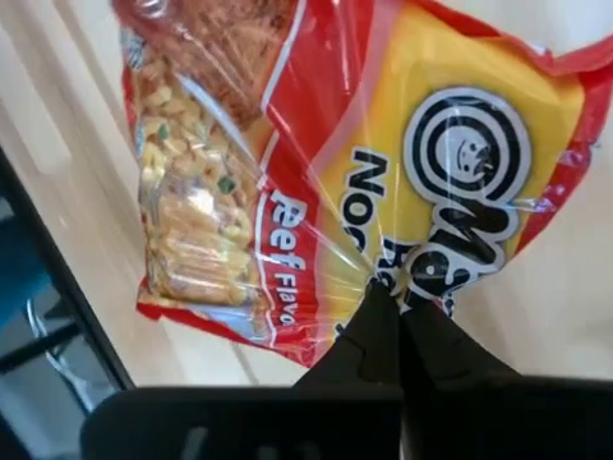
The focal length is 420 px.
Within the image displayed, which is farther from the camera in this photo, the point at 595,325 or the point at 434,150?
the point at 595,325

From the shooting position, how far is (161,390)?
3.6 centimetres

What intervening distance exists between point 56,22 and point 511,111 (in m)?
0.268

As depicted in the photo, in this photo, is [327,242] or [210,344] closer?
[327,242]

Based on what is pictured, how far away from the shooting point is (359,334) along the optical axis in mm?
75

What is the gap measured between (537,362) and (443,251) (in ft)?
0.442

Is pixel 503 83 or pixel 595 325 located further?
pixel 595 325

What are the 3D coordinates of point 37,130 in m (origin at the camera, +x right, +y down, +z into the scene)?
(-0.172, -0.064, 0.281)

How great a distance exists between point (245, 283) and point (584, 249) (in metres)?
0.142

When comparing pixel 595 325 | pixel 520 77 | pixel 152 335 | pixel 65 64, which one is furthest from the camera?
pixel 152 335

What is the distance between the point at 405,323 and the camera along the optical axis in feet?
0.262

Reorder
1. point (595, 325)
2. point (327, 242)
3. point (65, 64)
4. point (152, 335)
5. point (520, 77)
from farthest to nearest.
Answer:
1. point (152, 335)
2. point (65, 64)
3. point (595, 325)
4. point (327, 242)
5. point (520, 77)

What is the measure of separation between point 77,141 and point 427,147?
0.250m

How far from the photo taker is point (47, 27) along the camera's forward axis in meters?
0.254

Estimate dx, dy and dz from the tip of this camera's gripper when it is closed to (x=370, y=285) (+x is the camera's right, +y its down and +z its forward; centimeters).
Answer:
(-0.5, -0.5, -0.5)

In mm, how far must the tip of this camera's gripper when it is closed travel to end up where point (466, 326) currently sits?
108

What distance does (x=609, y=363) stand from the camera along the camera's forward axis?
0.171 meters

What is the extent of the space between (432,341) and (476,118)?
0.048 meters

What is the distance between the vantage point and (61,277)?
307 mm

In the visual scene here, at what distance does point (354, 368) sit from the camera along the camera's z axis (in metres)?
0.062

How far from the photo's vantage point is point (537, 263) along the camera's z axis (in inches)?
6.83

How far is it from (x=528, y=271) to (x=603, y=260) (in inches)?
1.19

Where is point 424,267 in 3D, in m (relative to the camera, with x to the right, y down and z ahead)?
(0.027, 0.009, 0.092)

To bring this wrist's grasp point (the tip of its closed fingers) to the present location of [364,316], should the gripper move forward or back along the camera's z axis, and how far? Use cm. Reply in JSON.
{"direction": "back", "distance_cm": 2.5}

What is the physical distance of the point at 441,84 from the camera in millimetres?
85

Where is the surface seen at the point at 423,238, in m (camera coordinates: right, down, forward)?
(0.027, 0.002, 0.092)

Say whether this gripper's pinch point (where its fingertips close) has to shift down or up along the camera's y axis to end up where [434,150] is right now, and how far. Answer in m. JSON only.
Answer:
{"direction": "up", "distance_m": 0.036}
